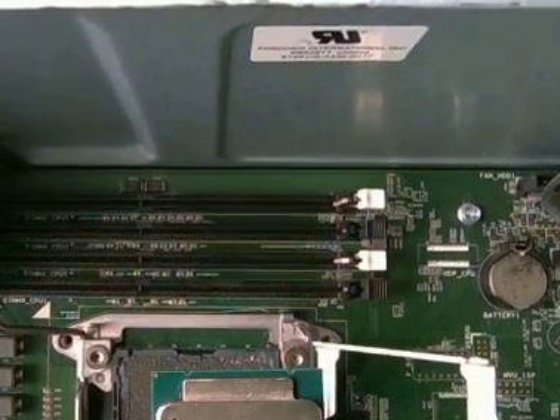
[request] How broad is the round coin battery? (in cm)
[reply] around 2 cm
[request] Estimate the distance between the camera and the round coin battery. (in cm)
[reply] around 20 cm
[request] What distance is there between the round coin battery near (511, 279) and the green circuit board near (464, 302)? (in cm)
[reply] around 2 cm
